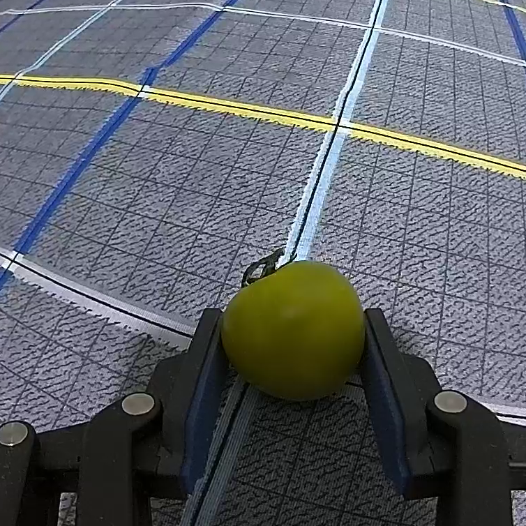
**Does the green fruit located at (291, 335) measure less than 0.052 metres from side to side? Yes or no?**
Yes.

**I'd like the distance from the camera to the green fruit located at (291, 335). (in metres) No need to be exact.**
0.10 metres.

